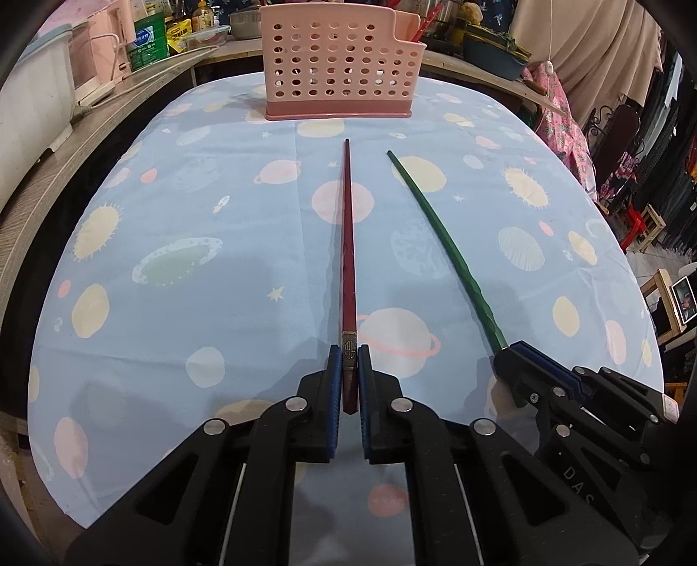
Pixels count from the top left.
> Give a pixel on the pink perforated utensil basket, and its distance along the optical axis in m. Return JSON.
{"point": [340, 65], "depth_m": 0.22}
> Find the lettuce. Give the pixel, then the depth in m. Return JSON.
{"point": null, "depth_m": null}
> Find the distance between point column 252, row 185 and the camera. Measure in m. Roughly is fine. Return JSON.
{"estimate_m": 0.20}
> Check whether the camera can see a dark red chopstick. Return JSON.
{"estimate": true}
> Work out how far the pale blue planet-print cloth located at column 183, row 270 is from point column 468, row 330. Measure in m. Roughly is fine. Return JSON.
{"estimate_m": 0.19}
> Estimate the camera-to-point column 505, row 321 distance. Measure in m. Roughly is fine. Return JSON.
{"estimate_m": 0.16}
